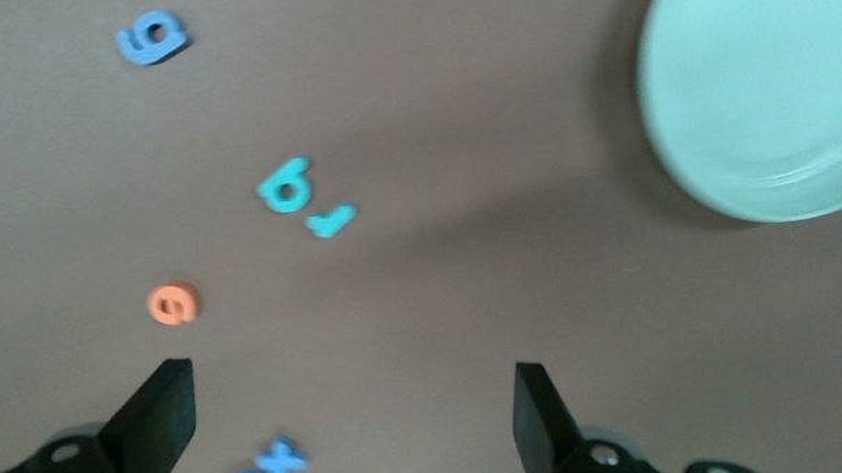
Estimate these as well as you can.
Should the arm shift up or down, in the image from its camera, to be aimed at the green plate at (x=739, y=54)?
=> up
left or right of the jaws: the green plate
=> right
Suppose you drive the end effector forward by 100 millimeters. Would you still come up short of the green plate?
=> yes
